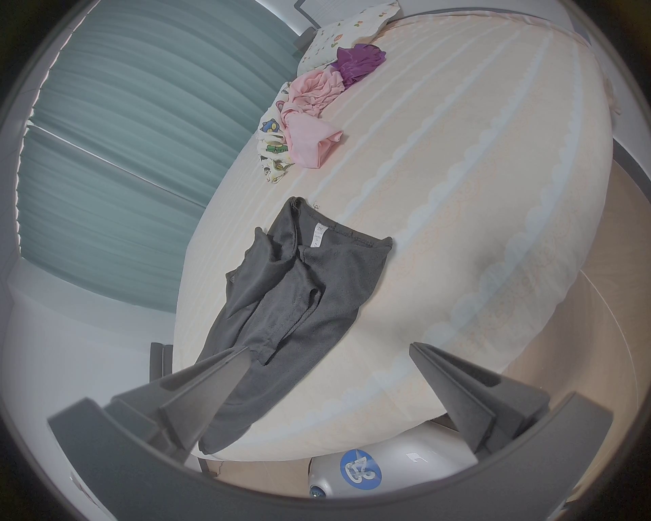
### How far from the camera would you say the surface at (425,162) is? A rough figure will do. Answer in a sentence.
In camera coordinates, the surface at (425,162) has a depth of 15 cm.

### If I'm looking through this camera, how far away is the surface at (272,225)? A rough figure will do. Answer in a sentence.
The surface at (272,225) appears at a camera distance of 28 cm.

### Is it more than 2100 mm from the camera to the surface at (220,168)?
no

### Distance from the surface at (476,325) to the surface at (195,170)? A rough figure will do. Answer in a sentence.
A straight line from the surface at (195,170) to the surface at (476,325) would be 182 cm long.

